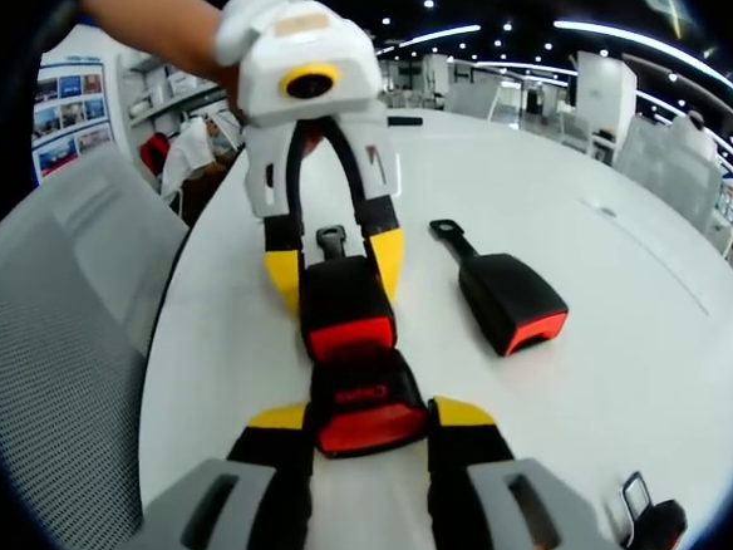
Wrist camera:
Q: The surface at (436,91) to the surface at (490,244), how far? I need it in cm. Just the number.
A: 652.8
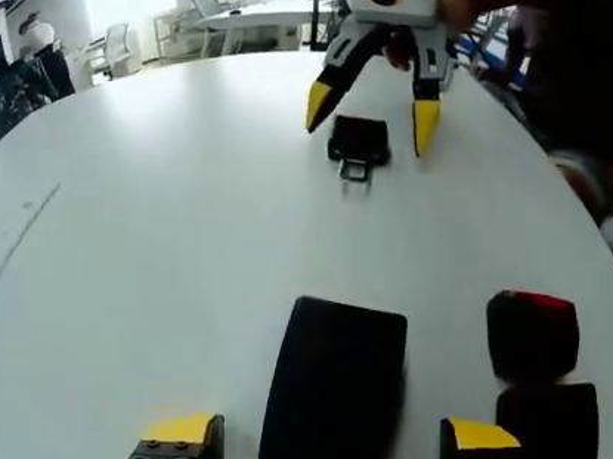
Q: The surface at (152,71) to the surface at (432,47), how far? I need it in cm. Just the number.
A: 56.7
